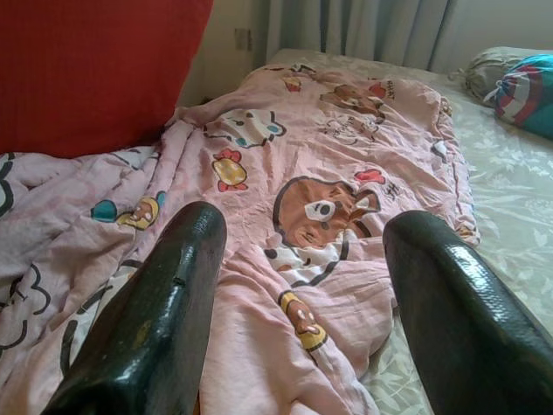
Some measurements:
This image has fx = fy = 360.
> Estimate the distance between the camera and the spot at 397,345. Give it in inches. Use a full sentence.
Seen from the camera, the spot at 397,345 lies at a depth of 18.0 in.
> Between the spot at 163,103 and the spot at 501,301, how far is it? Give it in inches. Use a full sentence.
Going straight from the spot at 501,301 to the spot at 163,103 covers 30.4 in.
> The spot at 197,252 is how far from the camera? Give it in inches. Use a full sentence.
The camera sees the spot at 197,252 at a depth of 3.1 in.
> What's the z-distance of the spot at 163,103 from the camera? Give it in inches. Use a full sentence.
The distance between the camera and the spot at 163,103 comes out to 29.2 in.
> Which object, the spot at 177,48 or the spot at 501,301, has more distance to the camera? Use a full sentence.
When the spot at 177,48 and the spot at 501,301 are compared by camera distance, the farther is the spot at 177,48.
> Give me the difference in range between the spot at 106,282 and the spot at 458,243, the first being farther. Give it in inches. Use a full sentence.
The spot at 106,282 is farther from the camera than the spot at 458,243 by 14.1 in.
